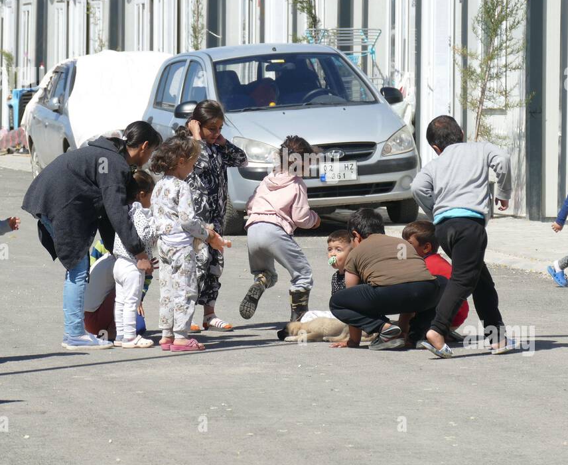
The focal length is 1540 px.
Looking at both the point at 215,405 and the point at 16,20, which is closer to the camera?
the point at 215,405

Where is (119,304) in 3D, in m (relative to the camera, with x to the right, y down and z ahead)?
(-1.08, 0.47, 10.11)

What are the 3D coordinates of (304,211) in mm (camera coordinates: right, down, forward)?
(140, -142, 10647)

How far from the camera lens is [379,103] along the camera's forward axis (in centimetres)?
1729

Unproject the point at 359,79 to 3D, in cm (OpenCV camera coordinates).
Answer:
(86, -175, 1756)

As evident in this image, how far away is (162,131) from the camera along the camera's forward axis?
17653 mm

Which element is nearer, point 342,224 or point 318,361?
point 318,361

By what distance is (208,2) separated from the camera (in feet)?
98.2

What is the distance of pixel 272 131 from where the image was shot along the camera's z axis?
16.1m

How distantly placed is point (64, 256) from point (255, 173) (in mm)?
6582

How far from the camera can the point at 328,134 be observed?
1630 cm

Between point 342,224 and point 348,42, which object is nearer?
point 342,224

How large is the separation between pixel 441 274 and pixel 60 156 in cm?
258

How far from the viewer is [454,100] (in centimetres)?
2036

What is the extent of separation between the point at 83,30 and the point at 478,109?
19830 mm

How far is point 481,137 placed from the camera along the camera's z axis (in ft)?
63.1

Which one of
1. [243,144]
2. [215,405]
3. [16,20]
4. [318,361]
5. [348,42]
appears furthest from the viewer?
[16,20]

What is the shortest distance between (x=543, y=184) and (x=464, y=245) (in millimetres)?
9110

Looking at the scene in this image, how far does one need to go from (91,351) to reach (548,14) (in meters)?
10.1

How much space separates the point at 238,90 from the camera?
17.1 metres

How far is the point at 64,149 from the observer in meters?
22.1

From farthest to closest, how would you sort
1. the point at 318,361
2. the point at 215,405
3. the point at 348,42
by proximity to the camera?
the point at 348,42 > the point at 318,361 > the point at 215,405

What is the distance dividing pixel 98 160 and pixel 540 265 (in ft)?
18.9
